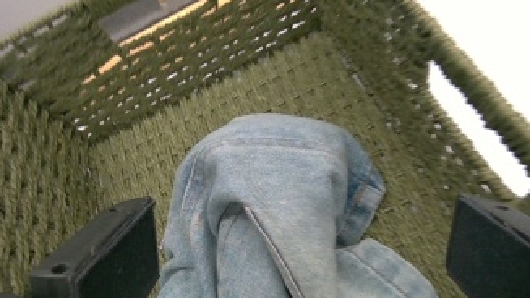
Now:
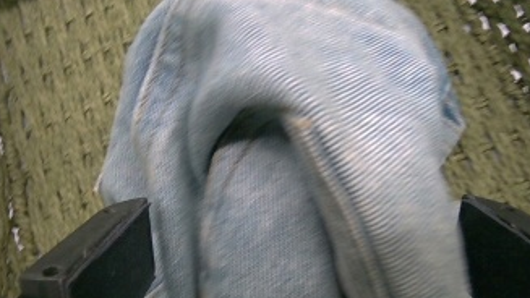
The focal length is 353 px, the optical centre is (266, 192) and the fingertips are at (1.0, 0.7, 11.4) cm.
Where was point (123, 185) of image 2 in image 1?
[177, 244]
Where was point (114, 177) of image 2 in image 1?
[171, 239]
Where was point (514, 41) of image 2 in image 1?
[413, 132]
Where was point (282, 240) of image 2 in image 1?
[252, 262]
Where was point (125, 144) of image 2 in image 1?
[177, 221]
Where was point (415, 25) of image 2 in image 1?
[334, 138]
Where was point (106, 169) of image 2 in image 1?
[166, 235]
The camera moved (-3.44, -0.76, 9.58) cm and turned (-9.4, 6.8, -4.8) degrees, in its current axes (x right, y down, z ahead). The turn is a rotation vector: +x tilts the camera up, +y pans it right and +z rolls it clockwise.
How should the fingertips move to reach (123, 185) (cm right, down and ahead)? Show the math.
Match in image 1: (177, 244)
Lens distortion: small
Without the rotation = (177, 244) rotated by (9.4, -6.8, 4.8) degrees = (130, 177)
Shift in y = 177 − 185 = -8 px, too small to triangulate
Estimated depth ≈ 12.8 cm
Right of the camera = (x − centre x) × depth / focal length = (123 − 266) × 12.8 / 353 = -5.2 cm
Down from the camera = (y − centre y) × depth / focal length = (185 − 192) × 12.8 / 353 = -0.3 cm
Offset = (right, down, depth) − fingertips = (-5.2, -0.3, 12.8) − (1.0, 0.7, 11.4) = (-6.2, -1.0, 1.4) cm
Between the fingers? no
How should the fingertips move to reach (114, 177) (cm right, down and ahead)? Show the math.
Match in image 1: (171, 239)
Lens distortion: small, but there's too little parallax to triangulate reliably
Estimated depth ≈ 13.1 cm
Right of the camera = (x − centre x) × depth / focal length = (114 − 266) × 13.1 / 353 = -5.6 cm
Down from the camera = (y − centre y) × depth / focal length = (177 − 192) × 13.1 / 353 = -0.6 cm
Offset = (right, down, depth) − fingertips = (-5.6, -0.6, 13.1) − (1.0, 0.7, 11.4) = (-6.6, -1.3, 1.7) cm
Between the fingers? no
